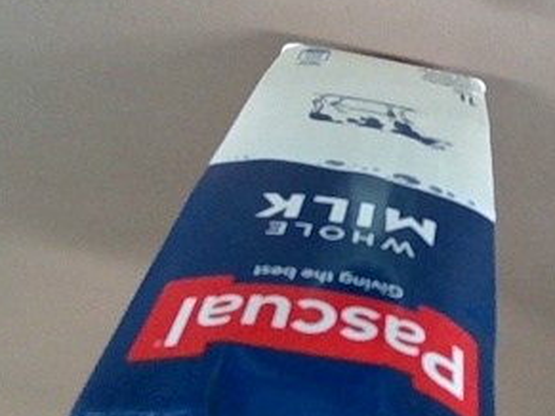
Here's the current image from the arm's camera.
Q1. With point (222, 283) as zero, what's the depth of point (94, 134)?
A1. 21.5 centimeters

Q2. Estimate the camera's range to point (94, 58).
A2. 32.3 centimeters

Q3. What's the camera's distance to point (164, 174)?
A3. 34.0 centimeters

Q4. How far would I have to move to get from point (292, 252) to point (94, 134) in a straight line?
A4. 23.0 centimeters

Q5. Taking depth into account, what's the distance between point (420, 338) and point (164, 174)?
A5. 24.1 centimeters

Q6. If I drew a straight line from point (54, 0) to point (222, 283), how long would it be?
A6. 23.3 centimeters

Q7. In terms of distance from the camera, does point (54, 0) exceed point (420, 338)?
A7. yes

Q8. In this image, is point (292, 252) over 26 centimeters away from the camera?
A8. no

